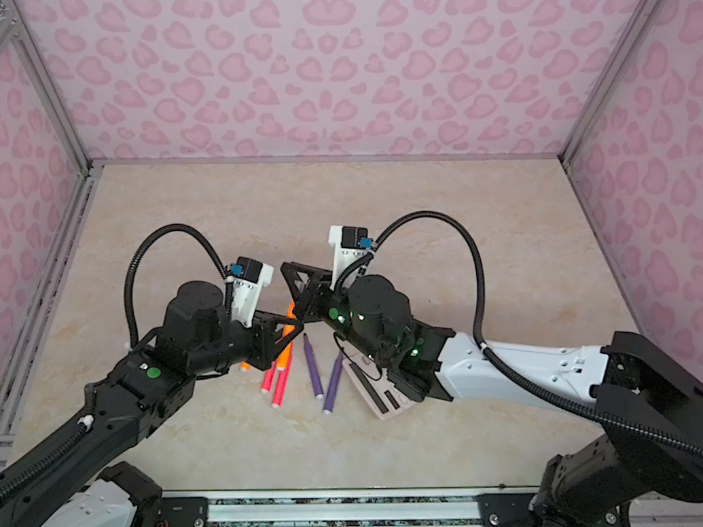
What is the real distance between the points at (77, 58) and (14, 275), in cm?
45.6
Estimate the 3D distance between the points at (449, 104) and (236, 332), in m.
0.747
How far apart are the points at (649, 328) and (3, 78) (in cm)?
134.1
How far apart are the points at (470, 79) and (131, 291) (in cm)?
84.7
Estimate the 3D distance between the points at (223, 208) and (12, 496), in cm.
74.8
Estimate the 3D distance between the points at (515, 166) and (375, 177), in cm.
34.0
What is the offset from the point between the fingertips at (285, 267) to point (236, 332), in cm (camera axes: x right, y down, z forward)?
-6.3, 7.6, -9.7
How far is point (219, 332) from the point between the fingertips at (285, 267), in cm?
15.7
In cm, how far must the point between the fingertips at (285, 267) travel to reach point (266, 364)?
15.7
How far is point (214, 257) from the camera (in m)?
0.689
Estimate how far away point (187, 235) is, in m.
0.661
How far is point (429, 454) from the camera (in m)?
0.813
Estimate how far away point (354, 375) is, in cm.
85.7
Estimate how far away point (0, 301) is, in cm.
95.2
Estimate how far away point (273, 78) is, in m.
1.091
